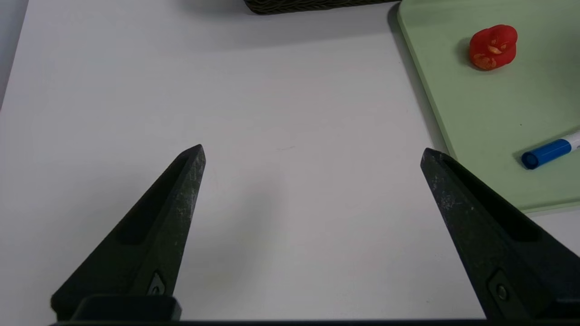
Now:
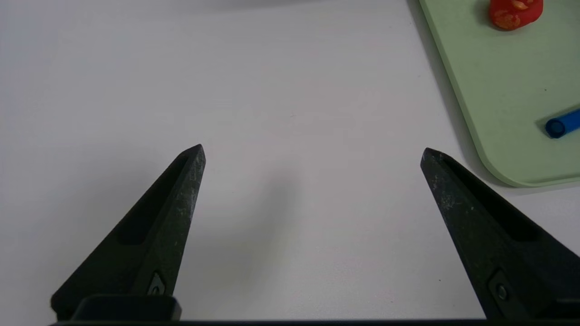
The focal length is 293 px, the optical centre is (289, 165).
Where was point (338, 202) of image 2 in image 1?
[333, 227]
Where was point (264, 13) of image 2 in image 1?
[266, 52]
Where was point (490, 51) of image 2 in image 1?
[470, 89]
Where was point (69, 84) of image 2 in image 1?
[85, 115]
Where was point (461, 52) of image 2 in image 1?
[444, 90]
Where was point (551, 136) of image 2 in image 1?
[526, 167]
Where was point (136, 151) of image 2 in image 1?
[146, 178]
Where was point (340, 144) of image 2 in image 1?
[335, 173]
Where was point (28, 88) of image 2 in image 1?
[47, 118]
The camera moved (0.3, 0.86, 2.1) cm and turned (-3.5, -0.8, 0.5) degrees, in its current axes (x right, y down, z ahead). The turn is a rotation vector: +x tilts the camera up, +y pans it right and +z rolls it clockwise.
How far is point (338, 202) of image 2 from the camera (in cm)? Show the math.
Same point in image 1: (333, 227)
Lens distortion: small
With the camera's turn undone = (333, 227) rotated by (3.5, 0.8, -0.5) degrees = (337, 208)
Disparity in y = 208 - 202 = 6 px, too small to triangulate
Depth ≈ 23.0 cm
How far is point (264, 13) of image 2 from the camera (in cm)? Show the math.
Same point in image 1: (266, 52)
Lens distortion: small
With the camera's turn undone = (266, 52) rotated by (3.5, 0.8, -0.5) degrees = (268, 31)
Disparity in y = 31 - 13 = 18 px
Pixels from centre = 31 - 165 = -134 px
Depth = (focal length * move down - pixels from centre * move ahead) / disparity = (293 * 0.86 - (-134) * 2.1) / 18 = (251.98 - (-281.4)) / 18 = 533.38 / 18 = 29.6 cm
